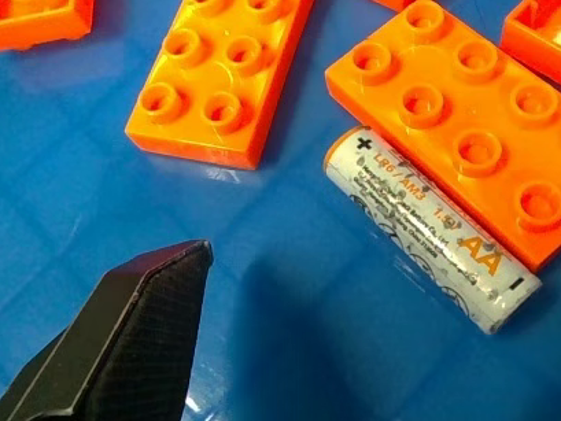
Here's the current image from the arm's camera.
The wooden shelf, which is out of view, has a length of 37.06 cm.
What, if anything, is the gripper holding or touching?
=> Nothing that can be seen.
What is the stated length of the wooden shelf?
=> 37.06 cm
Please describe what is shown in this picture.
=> An AA battery and several orange toy bricks lie on a glossy blue surface, with a black gripper finger visible at the lower left.
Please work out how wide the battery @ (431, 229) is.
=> 13 mm.
